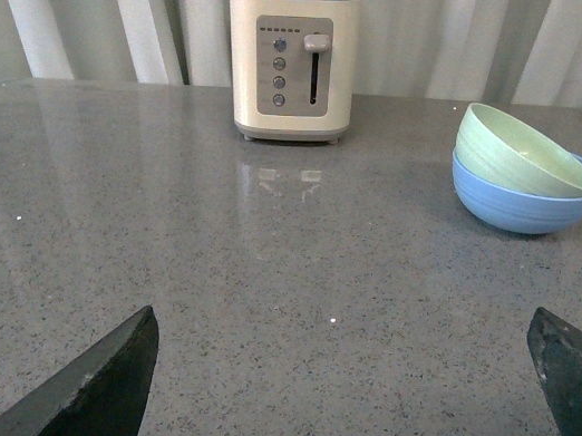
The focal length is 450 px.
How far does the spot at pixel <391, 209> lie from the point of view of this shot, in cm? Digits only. 44.3
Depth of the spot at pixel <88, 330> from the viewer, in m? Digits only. 0.292
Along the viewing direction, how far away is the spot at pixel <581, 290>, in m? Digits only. 0.343
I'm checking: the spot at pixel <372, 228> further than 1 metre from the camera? nope
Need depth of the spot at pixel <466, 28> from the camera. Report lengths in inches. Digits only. 28.1
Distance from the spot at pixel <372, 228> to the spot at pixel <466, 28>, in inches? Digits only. 18.9
